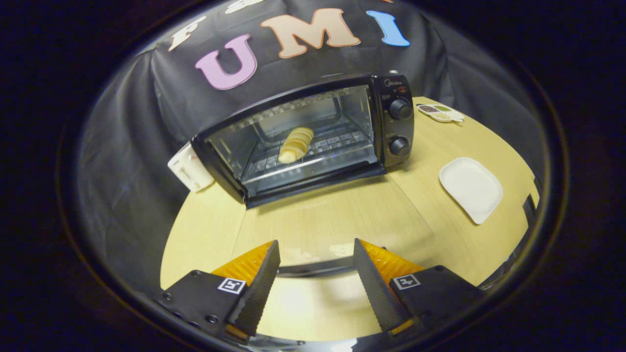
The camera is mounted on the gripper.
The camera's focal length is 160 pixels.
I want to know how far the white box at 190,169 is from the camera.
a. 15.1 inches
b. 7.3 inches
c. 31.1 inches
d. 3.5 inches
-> a. 15.1 inches
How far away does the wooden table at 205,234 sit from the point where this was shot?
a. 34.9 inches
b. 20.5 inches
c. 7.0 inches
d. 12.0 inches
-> d. 12.0 inches
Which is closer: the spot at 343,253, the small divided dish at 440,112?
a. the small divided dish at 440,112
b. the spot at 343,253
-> b. the spot at 343,253
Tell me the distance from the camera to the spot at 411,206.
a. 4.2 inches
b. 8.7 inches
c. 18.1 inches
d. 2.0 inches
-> b. 8.7 inches
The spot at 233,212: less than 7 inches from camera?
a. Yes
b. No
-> b. No
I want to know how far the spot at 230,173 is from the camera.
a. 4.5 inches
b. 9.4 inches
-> b. 9.4 inches
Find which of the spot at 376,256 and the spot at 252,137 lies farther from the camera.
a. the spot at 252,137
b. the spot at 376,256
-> a. the spot at 252,137
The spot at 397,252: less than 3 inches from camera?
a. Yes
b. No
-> b. No
